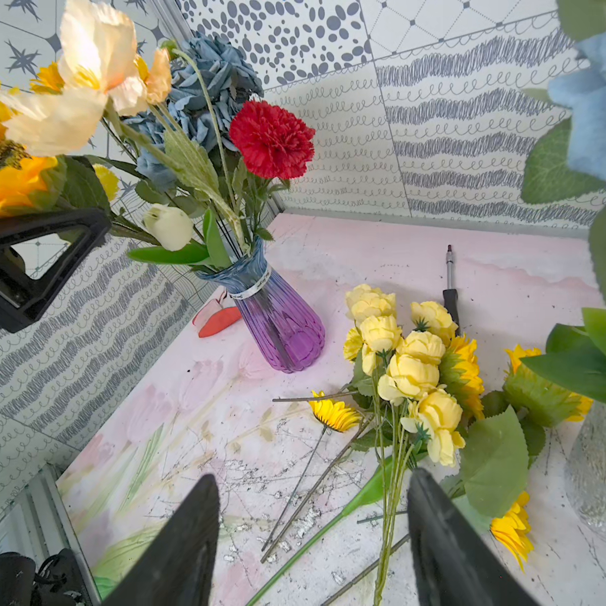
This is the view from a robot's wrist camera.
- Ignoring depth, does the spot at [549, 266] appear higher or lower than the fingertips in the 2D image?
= Higher
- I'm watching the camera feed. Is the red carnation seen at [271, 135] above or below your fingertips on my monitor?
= Above
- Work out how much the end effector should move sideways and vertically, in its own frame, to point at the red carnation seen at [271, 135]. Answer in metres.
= left 0.033 and up 0.074
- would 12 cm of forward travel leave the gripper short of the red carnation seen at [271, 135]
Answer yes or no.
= Yes
